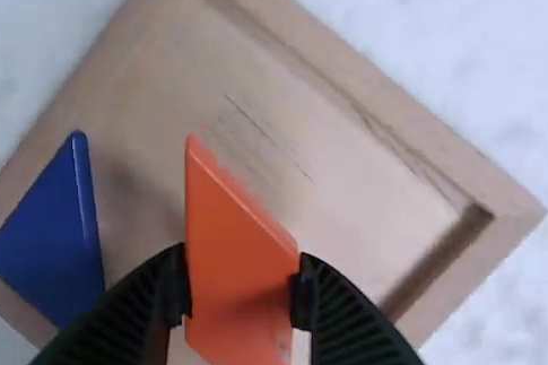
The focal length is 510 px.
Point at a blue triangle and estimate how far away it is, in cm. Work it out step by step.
Pixel: (45, 231)
Opposite edges: (24, 196), (101, 254)
Apparent size = √((101 - 24)² + (254 - 196)²) = 96 px
Real size ≈ 2.7 cm
Distance = focal length · real size / apparent size = 510 · 2.7 / 96 = 14.3 cm
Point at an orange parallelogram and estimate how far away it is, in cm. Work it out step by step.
Pixel: (224, 219)
Opposite edges: (188, 281), (291, 281)
Apparent size = 291 - 188 = 103 px
Real size ≈ 2.4 cm
Distance = focal length · real size / apparent size = 510 · 2.4 / 103 = 11.9 cm
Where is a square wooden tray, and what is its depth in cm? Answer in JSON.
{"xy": [372, 92], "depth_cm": 13.4}
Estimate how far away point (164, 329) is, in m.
0.107
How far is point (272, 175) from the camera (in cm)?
14.1
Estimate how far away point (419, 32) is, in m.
0.134
